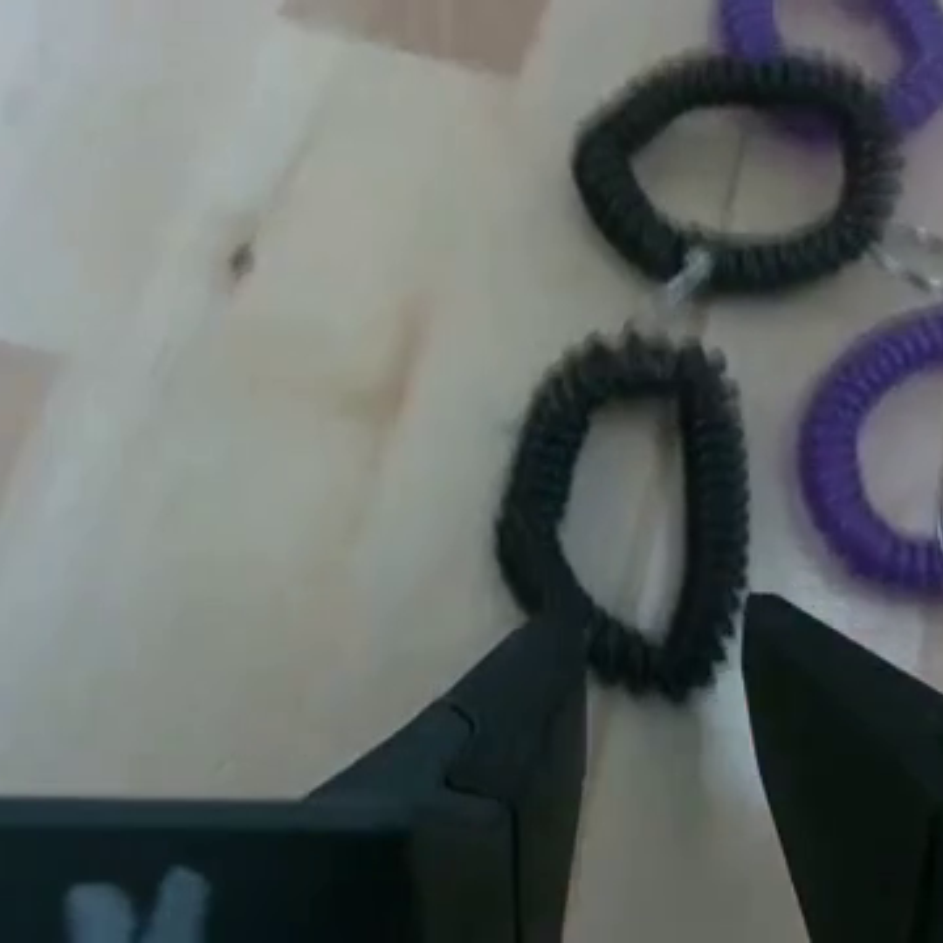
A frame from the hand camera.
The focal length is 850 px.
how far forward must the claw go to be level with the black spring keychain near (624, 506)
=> ~1.1 inches
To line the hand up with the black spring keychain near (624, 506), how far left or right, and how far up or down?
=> 0.2 inches left / 0.2 inches up
